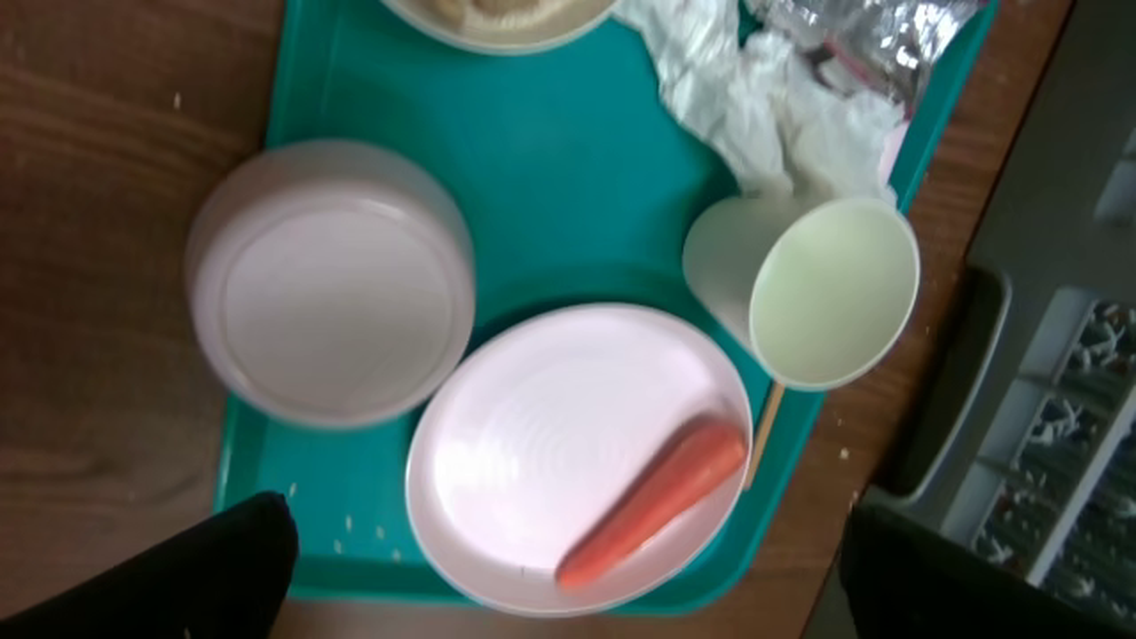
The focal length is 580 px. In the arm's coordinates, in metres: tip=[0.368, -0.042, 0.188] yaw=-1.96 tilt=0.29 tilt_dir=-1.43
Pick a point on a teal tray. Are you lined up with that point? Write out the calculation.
Teal tray: at (577, 176)
Going straight down, the gripper lands at: (478, 295)
Gap right in the image ~ 0.053 m
Gap up in the image ~ 0.043 m
Image right, in the arm's axes = (cos(yaw), sin(yaw)) = (cos(-1.96), sin(-1.96)) = (-0.379, -0.925)
Image up, in the arm's axes = (-sin(yaw), cos(yaw)) = (0.925, -0.379)
Move = gap right * image right + gap up * image up = 0.053 * (-0.379, -0.925) + 0.043 * (0.925, -0.379) = (0.020, -0.065) m
New position = tip + move = (0.368, -0.042) + (0.020, -0.065) = (0.388, -0.107) m
Length of the move = sqrt(0.020**2 + (-0.065)**2) = 0.068 m
Lined up (within 0.02 m)? 0.068 >= 0.02, so no
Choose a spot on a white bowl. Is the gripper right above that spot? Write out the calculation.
White bowl: at (329, 254)
Going straight down, the gripper lands at: (478, 295)
Gap right in the image ~ -0.051 m
Gap up in the image ~ 0.022 m
Image right, in the arm's axes = (cos(yaw), sin(yaw)) = (cos(-1.96), sin(-1.96)) = (-0.379, -0.925)
Image up, in the arm's axes = (-sin(yaw), cos(yaw)) = (0.925, -0.379)
Move = gap right * image right + gap up * image up = -0.051 * (-0.379, -0.925) + 0.022 * (0.925, -0.379) = (0.040, 0.039) m
New position = tip + move = (0.368, -0.042) + (0.040, 0.039) = (0.408, -0.003) m
Length of the move = sqrt(0.040**2 + 0.039**2) = 0.056 m
Lined up (within 0.02 m)? 0.056 >= 0.02, so no
